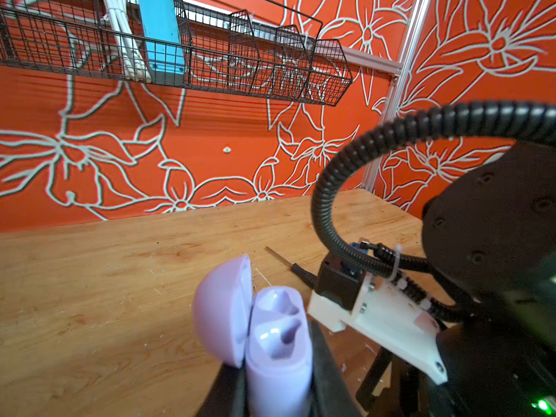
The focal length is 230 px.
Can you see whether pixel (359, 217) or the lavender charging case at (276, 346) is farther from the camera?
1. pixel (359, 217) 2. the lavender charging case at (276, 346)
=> 1
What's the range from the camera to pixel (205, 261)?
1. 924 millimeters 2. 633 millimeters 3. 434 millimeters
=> 3
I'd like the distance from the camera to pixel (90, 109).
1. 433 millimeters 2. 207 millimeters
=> 1
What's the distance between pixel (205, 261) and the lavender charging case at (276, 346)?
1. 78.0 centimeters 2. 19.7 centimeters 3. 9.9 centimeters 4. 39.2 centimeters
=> 4
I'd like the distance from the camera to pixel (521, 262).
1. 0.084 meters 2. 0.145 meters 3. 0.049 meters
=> 1
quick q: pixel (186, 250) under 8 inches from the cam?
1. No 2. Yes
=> 1
